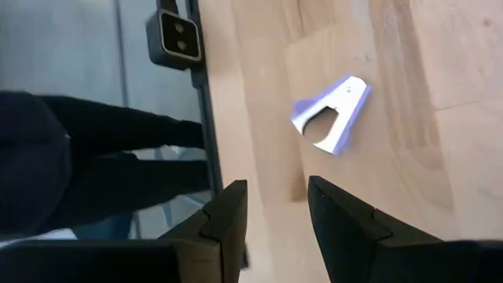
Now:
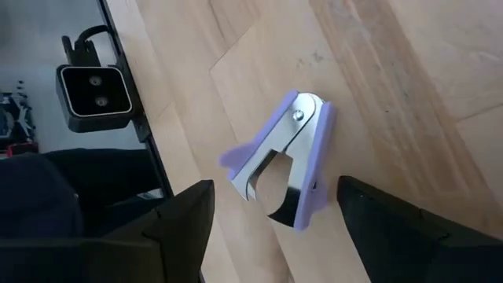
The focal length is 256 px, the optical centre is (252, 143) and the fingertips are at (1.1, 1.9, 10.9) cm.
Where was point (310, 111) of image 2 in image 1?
[356, 88]
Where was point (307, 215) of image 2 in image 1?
[341, 148]
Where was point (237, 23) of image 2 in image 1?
[317, 22]
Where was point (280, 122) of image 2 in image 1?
[335, 90]
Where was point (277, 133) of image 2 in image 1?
[332, 96]
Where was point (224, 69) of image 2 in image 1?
[297, 49]
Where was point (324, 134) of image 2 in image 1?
[361, 104]
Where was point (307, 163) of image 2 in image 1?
[349, 118]
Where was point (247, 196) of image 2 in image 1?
[302, 131]
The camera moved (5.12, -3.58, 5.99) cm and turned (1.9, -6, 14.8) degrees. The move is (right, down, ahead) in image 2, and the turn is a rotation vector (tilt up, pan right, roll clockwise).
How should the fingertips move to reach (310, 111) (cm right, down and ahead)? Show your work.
Match in image 1: (356, 88)
Lens distortion: small
Corrected for the turn = (356, 88) rotated by (-1.9, 6, -14.8) degrees = (370, 65)
Shift in x = 370 - 310 = 60 px
Pixels from centre = 370 - 252 = 118 px
Depth = (focal length * move right - pixels from centre * move ahead) / shift = (256 * 5.12 - 118 * 5.99) / 60 = (1310.72 - 706.82) / 60 = 603.9 / 60 = 10.1 cm
Right of the camera = (x - centre x) * depth / focal length = (310 - 252) * 10.1 / 256 = 2.3 cm
Down from the camera = (y - centre y) * depth / focal length = (111 - 143) * 10.1 / 256 = -1.3 cm
Offset = (right, down, depth) - fingertips = (2.3, -1.3, 10.1) - (1.1, 1.9, 10.9) = (1.2, -3.2, -0.8) cm
Between the fingers? no
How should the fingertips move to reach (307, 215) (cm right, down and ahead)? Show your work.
Match in image 1: (341, 148)
Lens distortion: small
Corrected for the turn = (341, 148) rotated by (-1.9, 6, -14.8) degrees = (371, 129)
Shift in y = 129 - 215 = -86 px
Pixels from centre = 129 - 143 = -14 px
Depth = (focal length * move down - pixels from centre * move ahead) / shift = (256 * (-3.58) - (-14) * 5.99) / (-86) = (-916.48 - (-83.86)) / (-86) = -832.62 / (-86) = 9.7 cm
Right of the camera = (x - centre x) * depth / focal length = (307 - 252) * 9.7 / 256 = 2.1 cm
Down from the camera = (y - centre y) * depth / focal length = (215 - 143) * 9.7 / 256 = 2.7 cm
Offset = (right, down, depth) - fingertips = (2.1, 2.7, 9.7) - (1.1, 1.9, 10.9) = (1.0, 0.8, -1.2) cm
Between the fingers? yes
